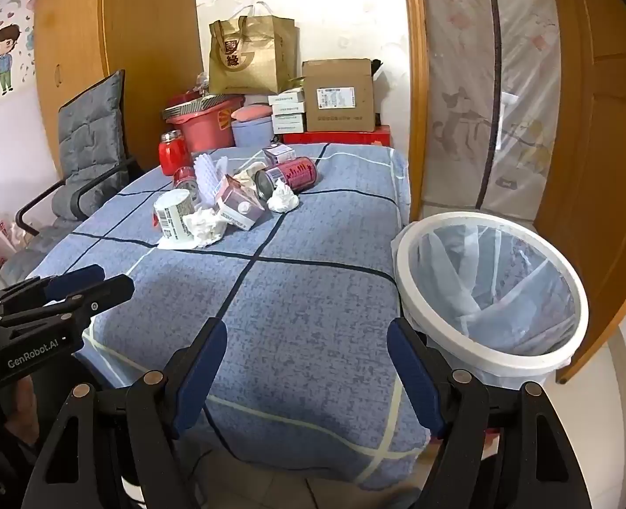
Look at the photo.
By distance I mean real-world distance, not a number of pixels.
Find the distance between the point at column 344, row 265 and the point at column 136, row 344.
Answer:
214 millimetres.
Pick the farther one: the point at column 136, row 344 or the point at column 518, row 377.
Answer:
The point at column 136, row 344.
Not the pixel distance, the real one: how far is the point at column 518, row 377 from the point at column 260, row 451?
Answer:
254 millimetres.
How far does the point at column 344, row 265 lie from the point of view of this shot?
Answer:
261 millimetres.
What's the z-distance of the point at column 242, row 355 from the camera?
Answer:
189 millimetres.
